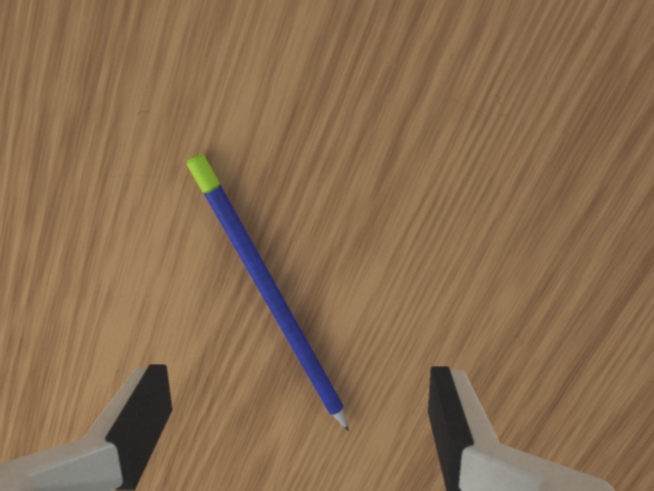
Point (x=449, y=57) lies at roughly 18.5 centimeters from the camera.
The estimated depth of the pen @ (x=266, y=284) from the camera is 20.9 centimeters.
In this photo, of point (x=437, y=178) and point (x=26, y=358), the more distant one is point (x=26, y=358).
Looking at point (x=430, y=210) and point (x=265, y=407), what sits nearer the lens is point (x=430, y=210).
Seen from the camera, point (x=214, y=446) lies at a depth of 24.6 centimeters.
